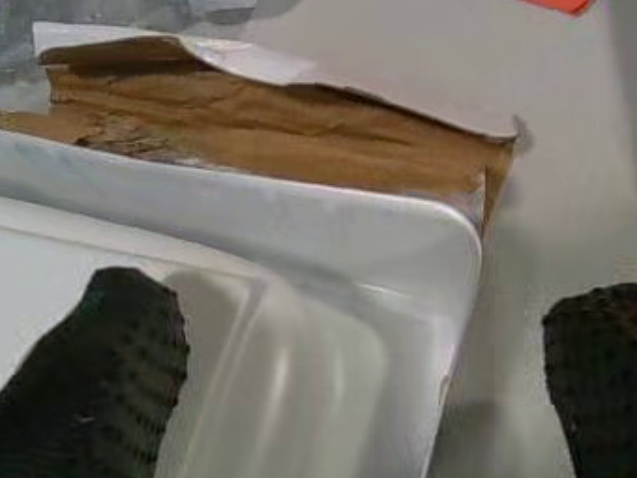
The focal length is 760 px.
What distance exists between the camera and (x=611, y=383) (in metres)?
0.083

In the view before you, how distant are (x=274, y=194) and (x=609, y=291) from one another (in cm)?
5.6

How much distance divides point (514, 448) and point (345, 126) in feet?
0.220

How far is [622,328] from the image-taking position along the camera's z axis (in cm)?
8.3

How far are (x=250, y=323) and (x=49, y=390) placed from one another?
49 mm

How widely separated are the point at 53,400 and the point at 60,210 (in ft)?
0.244

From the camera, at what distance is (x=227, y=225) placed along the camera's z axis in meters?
0.132

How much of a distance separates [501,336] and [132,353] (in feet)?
0.248

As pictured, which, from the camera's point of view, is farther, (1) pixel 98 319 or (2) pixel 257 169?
(2) pixel 257 169

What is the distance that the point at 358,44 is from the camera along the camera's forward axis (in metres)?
0.173

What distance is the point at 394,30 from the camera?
0.174 m

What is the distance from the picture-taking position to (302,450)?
0.119m

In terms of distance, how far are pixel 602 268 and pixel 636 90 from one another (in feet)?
0.143

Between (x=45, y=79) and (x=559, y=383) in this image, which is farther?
(x=45, y=79)

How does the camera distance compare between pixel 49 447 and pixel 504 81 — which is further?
pixel 504 81

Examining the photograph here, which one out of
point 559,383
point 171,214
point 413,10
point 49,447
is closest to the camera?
point 49,447

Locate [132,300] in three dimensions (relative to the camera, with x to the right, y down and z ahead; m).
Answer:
(-0.022, 0.007, 0.087)

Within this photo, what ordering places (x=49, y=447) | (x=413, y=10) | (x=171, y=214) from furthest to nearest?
(x=413, y=10)
(x=171, y=214)
(x=49, y=447)

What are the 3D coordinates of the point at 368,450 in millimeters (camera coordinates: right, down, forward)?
(8, 34, 120)

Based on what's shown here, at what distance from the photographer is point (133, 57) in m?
0.146

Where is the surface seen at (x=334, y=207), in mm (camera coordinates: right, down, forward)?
(3, -5, 122)

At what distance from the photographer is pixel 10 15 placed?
0.508ft

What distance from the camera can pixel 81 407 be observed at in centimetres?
6.8
